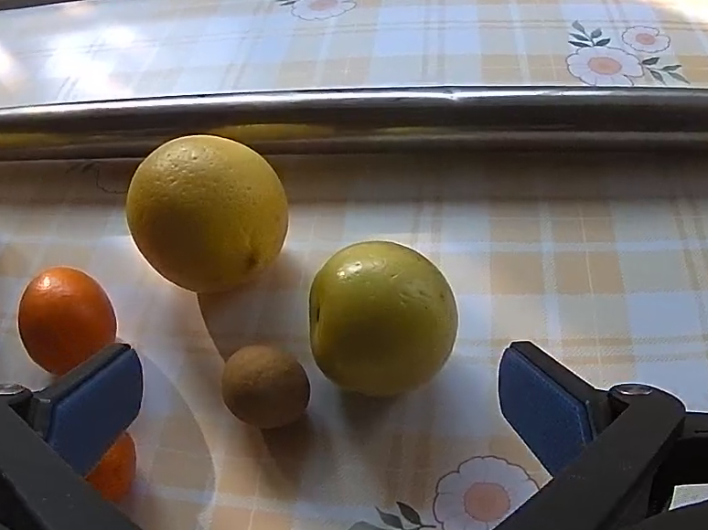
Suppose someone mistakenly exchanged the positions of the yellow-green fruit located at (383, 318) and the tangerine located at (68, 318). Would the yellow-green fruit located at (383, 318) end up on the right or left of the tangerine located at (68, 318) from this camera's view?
Left
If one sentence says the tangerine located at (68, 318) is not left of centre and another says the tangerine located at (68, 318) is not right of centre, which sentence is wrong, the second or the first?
The first
